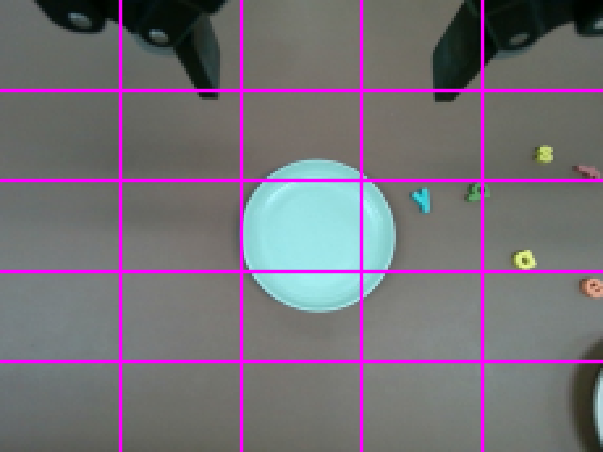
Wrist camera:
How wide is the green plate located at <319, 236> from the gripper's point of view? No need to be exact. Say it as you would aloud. twenty centimetres
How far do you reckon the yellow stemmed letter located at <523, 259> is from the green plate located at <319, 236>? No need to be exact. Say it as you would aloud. twenty-eight centimetres
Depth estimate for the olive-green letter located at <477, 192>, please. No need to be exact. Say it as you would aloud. fifty-two centimetres
